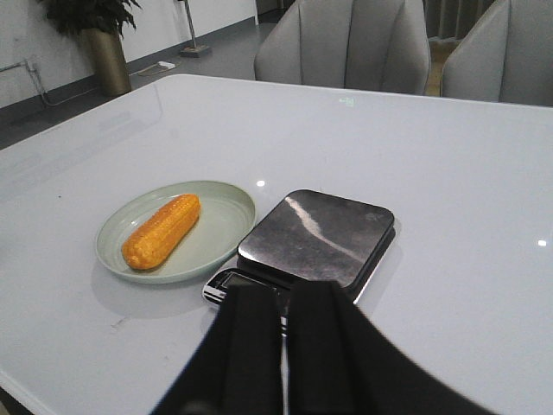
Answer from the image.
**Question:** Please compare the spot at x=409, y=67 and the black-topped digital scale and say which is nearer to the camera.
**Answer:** The black-topped digital scale is closer.

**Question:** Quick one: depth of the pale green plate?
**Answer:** The pale green plate sits about 54.1cm away.

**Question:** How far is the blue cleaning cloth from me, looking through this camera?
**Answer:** I can't find the blue cleaning cloth in this picture.

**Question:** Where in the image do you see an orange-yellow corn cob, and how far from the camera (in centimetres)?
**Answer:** x=162, y=230, 49.3cm

